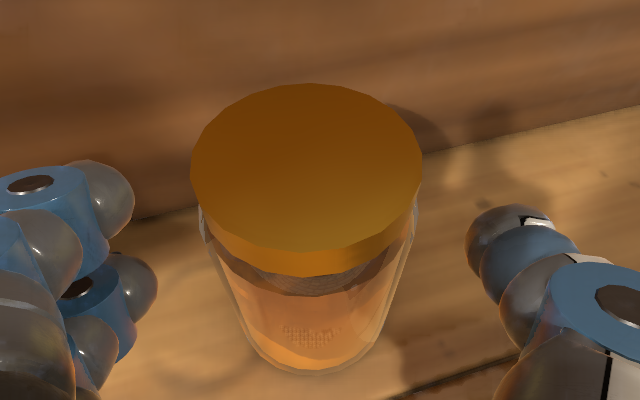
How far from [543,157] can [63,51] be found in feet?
0.896

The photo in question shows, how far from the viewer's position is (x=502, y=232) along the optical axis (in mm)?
100

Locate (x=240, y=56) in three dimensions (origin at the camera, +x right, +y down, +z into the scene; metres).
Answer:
(-0.035, -0.063, 0.170)

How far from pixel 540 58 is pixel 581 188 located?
0.280 ft

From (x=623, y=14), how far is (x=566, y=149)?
0.084 meters

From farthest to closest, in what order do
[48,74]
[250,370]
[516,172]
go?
[516,172] > [250,370] > [48,74]

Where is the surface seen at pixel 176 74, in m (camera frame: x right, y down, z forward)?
(-0.062, -0.054, 0.168)

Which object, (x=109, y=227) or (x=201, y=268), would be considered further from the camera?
(x=201, y=268)

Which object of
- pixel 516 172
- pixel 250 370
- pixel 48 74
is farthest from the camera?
pixel 516 172

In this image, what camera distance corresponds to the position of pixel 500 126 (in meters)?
0.264

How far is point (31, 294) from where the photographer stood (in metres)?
0.062

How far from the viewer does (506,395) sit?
63 millimetres

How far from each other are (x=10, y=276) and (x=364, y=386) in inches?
5.91

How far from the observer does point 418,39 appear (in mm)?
191

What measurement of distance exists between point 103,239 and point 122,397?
114 mm

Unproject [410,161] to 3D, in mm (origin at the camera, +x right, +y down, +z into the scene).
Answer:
(26, -11, 113)

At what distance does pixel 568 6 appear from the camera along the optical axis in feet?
0.663

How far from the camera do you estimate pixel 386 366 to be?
0.180 meters

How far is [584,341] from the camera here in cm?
6.5

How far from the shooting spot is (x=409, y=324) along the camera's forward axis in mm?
192

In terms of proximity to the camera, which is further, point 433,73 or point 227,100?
point 433,73

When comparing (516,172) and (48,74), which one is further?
(516,172)

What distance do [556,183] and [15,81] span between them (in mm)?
287
